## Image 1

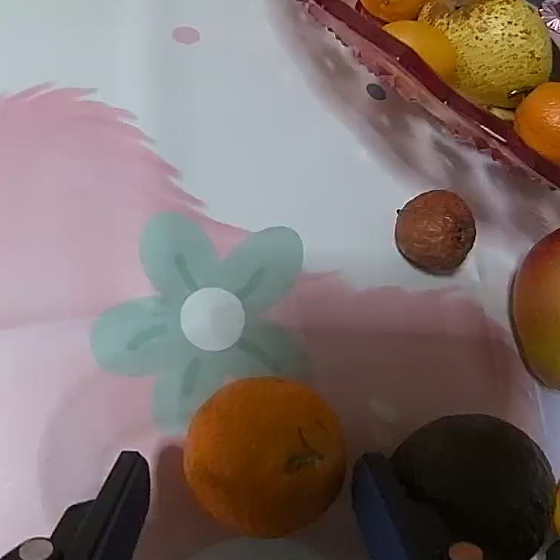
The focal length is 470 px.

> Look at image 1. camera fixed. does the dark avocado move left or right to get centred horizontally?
left
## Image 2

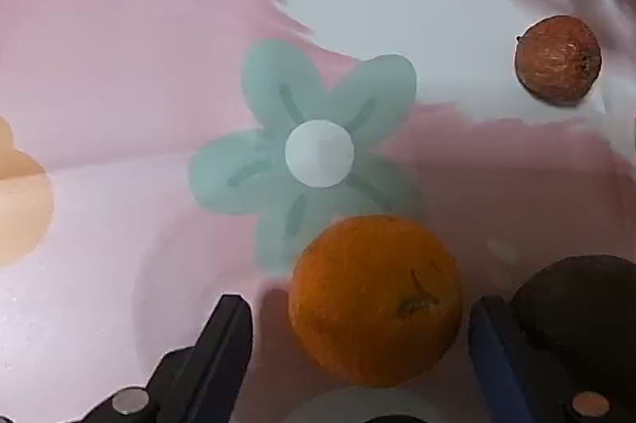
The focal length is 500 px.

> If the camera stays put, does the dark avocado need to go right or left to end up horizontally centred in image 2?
left
